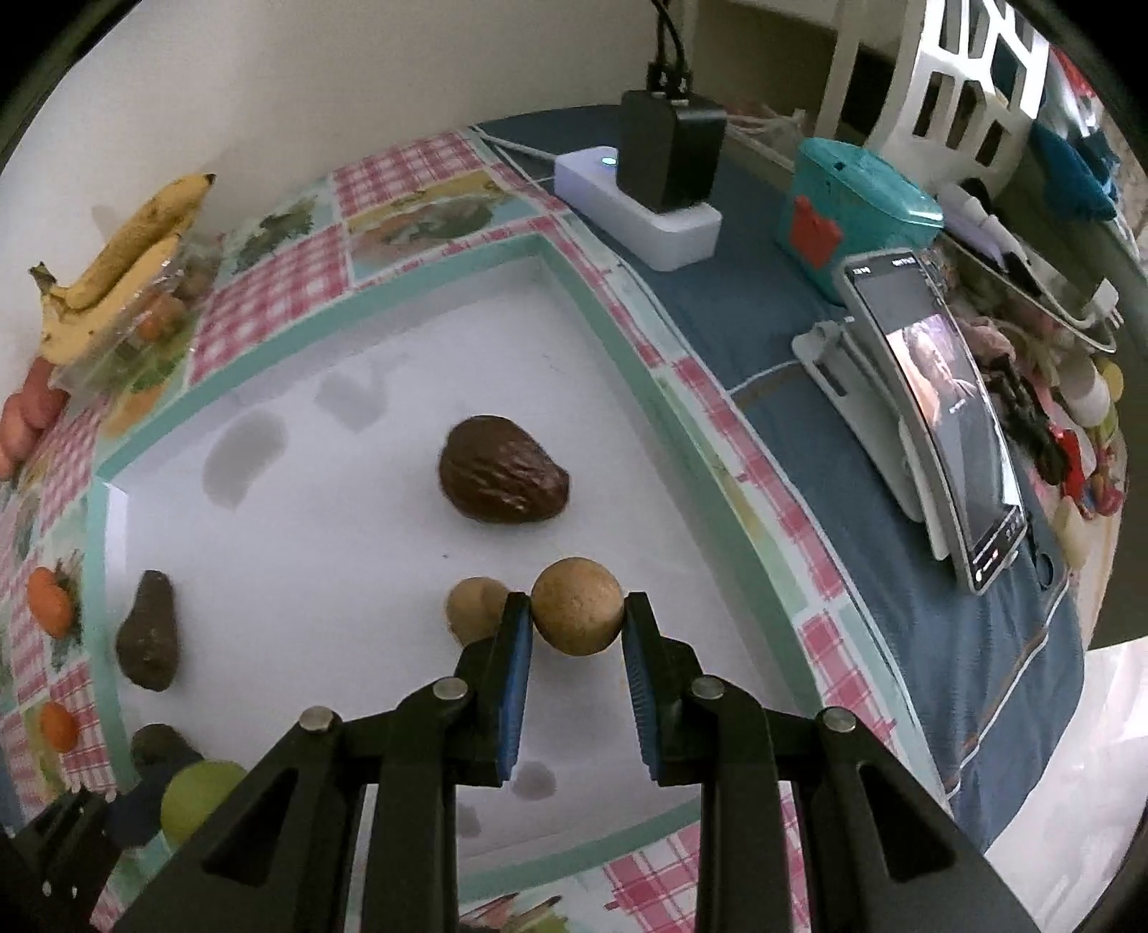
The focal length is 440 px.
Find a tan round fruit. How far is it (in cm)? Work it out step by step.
Location: (575, 597)
Edge pixels: (577, 557), (577, 655)
Apparent size = 655 − 557 = 98 px
Physical size ≈ 2.7 cm
Depth = focal length × physical size / apparent size = 440 × 2.7 / 98 = 12.1 cm
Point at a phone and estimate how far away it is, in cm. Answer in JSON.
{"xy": [902, 322], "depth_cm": 14.1}
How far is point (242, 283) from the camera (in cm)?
23.2
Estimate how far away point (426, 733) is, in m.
0.069
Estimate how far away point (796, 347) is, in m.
0.192
